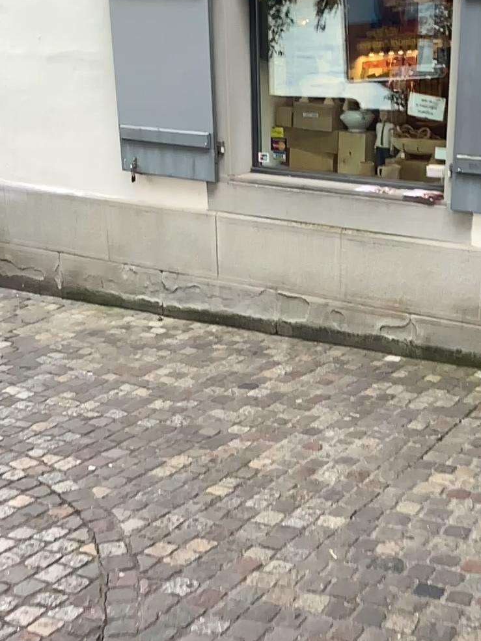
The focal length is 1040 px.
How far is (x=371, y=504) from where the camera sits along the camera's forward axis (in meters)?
3.66

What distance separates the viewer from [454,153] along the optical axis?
16.3 ft

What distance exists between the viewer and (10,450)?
4.38m

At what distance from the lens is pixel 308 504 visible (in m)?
3.70

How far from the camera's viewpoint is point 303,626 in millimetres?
2907

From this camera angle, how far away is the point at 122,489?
3.94 metres

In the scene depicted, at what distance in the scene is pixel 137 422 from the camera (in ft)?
15.1

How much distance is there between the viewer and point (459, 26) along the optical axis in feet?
15.7

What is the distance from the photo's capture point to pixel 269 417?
456 cm
